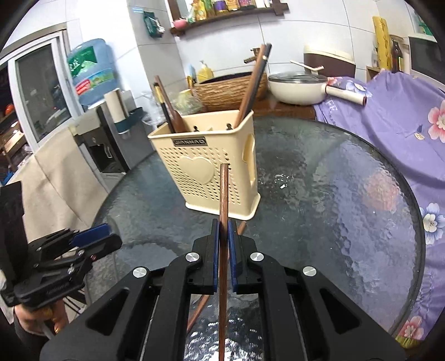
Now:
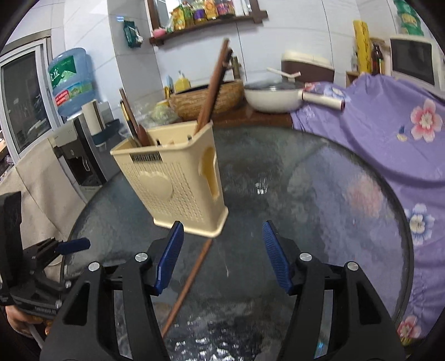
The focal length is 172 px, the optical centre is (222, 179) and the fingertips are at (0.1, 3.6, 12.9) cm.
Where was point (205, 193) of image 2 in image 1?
[245, 178]
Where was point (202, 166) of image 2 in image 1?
[243, 152]
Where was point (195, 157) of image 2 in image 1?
[240, 143]
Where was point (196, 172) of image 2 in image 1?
[240, 157]
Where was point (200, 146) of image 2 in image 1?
[245, 132]
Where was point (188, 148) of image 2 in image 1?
[236, 133]
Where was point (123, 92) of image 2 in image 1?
[158, 76]
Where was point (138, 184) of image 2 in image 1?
[176, 168]
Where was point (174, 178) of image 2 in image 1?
[217, 163]
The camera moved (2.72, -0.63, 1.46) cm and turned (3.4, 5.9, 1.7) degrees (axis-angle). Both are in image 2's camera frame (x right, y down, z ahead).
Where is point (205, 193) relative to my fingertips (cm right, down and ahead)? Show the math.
Same point in image 1: (245, 178)
Lens distortion: small
Corrected for the turn = (245, 178) rotated by (-3.4, -5.9, -1.7) degrees = (227, 188)
Parallax in x = 227 - 205 = 22 px
Pixels from centre = 227 - 222 = 5 px
Depth = (focal length × move right - pixels from centre × move ahead) / parallax = (172 × 2.72 - 5 × 1.46) / 22 = (467.84 - 7.3) / 22 = 460.54 / 22 = 20.9 cm
Right of the camera = (x - centre x) × depth / focal length = (205 - 222) × 20.9 / 172 = -2.1 cm
Down from the camera = (y - centre y) × depth / focal length = (193 - 179) × 20.9 / 172 = 1.7 cm
Offset = (right, down, depth) - fingertips = (-2.1, 1.7, 20.9) - (0.1, 3.6, 12.9) = (-2.2, -1.9, 8.0) cm
If I closed now, would that point be between the fingertips? no
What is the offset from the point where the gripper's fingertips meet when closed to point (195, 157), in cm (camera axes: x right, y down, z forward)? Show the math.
Same point in image 1: (240, 143)
Lens distortion: small
Corrected for the turn = (240, 143) rotated by (-3.4, -5.9, -1.7) degrees = (221, 153)
Parallax in x = 221 - 195 = 26 px
Pixels from centre = 221 - 222 = -1 px
Depth = (focal length × move right - pixels from centre × move ahead) / parallax = (172 × 2.72 - (-1) × 1.46) / 26 = (467.84 - (-1.46)) / 26 = 469.3 / 26 = 18.1 cm
Right of the camera = (x - centre x) × depth / focal length = (195 - 222) × 18.1 / 172 = -2.8 cm
Down from the camera = (y - centre y) × depth / focal length = (157 - 179) × 18.1 / 172 = -2.3 cm
Offset = (right, down, depth) - fingertips = (-2.8, -2.3, 18.1) - (0.1, 3.6, 12.9) = (-2.9, -5.9, 5.2) cm
If I closed now, would that point be between the fingertips? no
